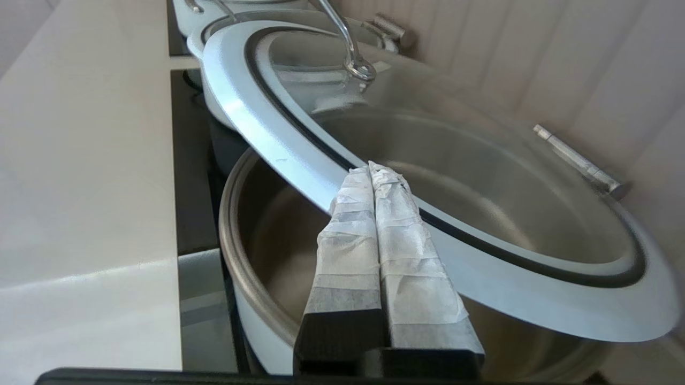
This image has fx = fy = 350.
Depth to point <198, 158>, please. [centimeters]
48.0 cm from the camera.
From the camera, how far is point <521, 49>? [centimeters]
I'd estimate 42.8 cm.
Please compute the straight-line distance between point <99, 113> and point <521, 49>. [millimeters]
Roughly 641 mm.
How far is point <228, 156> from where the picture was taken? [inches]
Maybe 19.2 in.
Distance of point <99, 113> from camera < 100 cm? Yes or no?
Yes
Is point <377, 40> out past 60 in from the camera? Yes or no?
No
